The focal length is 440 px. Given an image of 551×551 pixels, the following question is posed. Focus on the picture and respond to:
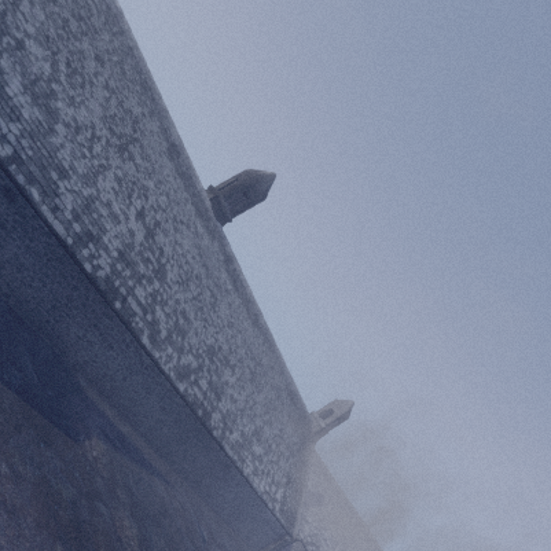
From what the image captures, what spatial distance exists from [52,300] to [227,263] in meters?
11.5

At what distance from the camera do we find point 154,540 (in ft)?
49.0

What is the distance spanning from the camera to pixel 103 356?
1769cm

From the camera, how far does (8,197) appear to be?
1352 cm

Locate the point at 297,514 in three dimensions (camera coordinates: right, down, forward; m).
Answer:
(1.60, 18.89, 33.38)

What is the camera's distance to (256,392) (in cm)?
2786

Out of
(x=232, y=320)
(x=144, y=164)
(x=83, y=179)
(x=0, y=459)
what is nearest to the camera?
(x=0, y=459)

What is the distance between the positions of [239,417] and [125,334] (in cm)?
1072

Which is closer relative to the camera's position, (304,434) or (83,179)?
(83,179)

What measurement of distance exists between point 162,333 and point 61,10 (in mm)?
12521

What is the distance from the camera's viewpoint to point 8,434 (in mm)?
10270

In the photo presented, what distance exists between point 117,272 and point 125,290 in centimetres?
82

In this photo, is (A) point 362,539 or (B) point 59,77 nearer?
(B) point 59,77

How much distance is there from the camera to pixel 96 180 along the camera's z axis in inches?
642

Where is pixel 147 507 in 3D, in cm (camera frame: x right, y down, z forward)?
(-502, 905, 1616)

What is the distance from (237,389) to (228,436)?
2705 mm

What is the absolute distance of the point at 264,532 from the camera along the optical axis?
100.0ft

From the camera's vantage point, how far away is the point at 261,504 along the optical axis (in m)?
28.5

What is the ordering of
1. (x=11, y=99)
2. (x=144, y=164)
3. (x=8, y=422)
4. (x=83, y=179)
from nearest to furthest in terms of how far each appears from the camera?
(x=8, y=422) → (x=11, y=99) → (x=83, y=179) → (x=144, y=164)

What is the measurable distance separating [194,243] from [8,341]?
10.8 meters

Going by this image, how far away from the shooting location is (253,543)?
30554mm

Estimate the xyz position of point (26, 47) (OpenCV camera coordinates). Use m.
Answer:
(-7.89, -7.12, 13.99)

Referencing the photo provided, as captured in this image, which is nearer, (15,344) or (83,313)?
(15,344)
